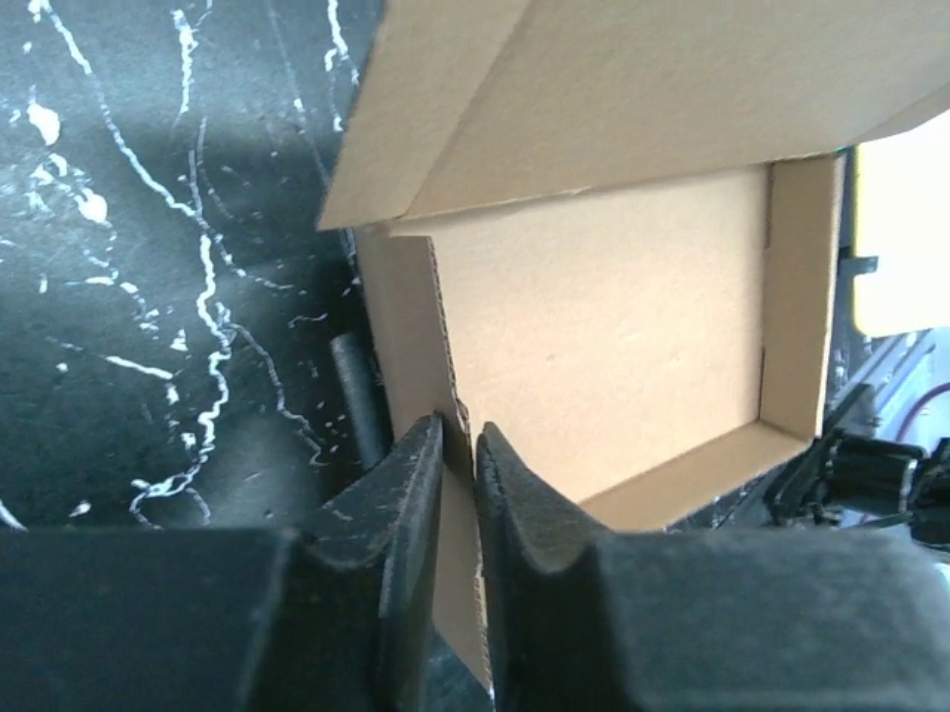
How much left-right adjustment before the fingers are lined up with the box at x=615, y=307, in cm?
Right 6 centimeters

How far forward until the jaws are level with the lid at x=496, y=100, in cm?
3 centimeters

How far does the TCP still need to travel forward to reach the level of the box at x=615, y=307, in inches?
3 inches

